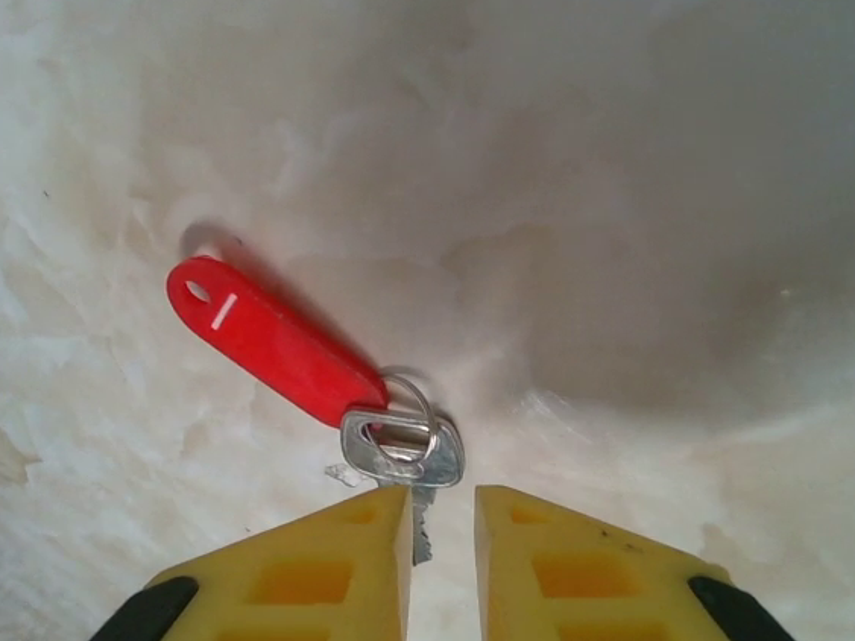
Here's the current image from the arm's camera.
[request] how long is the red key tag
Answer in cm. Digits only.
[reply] 4.4
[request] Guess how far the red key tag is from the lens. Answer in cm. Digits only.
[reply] 11.1
